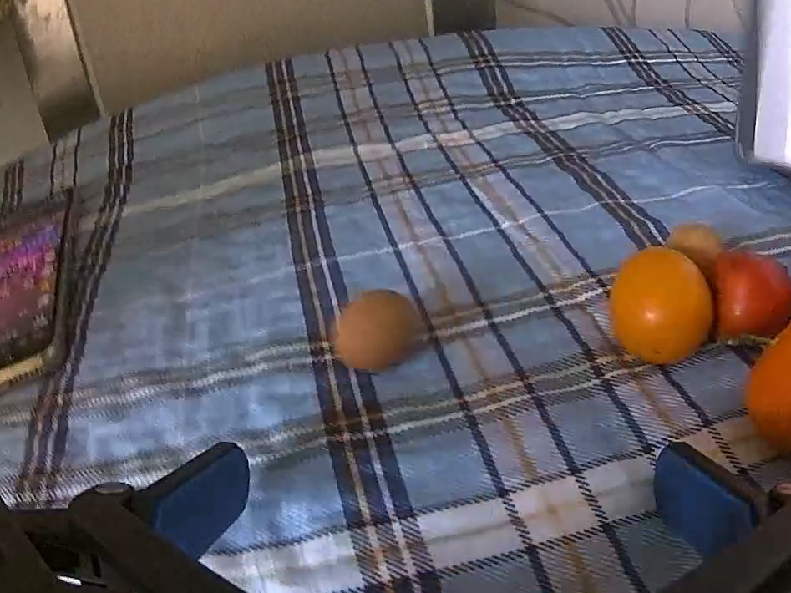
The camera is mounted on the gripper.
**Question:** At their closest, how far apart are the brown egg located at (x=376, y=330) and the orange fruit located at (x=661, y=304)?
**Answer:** Around 2.2 in.

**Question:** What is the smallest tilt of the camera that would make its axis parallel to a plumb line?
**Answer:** Around 52 deg.

